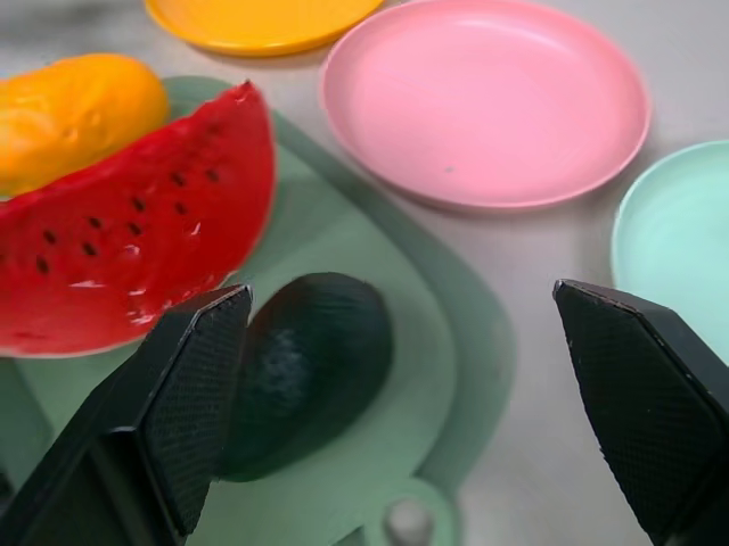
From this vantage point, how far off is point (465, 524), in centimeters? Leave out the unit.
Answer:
17.2
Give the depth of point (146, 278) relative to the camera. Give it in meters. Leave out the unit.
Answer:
0.187
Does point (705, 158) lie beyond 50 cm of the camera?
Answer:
no
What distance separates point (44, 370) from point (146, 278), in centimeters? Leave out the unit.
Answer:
8.1
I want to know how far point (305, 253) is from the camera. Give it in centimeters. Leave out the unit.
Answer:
23.8
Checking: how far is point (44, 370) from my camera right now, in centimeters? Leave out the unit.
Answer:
21.4
